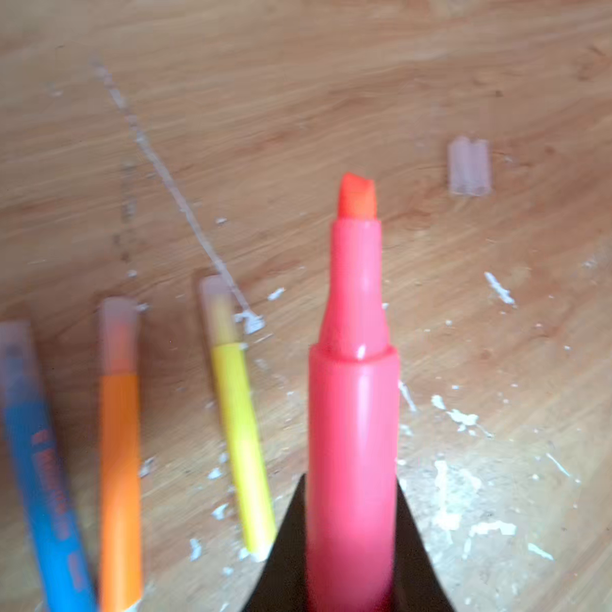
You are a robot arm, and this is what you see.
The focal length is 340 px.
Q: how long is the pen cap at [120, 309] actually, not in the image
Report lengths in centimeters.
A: 3.5cm.
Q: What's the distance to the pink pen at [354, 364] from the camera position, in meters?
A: 0.050m.
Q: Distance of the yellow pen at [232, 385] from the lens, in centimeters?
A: 17.9cm.
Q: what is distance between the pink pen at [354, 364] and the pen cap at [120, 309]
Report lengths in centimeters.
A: 16.7cm.
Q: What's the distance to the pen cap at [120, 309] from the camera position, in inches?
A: 6.8in.
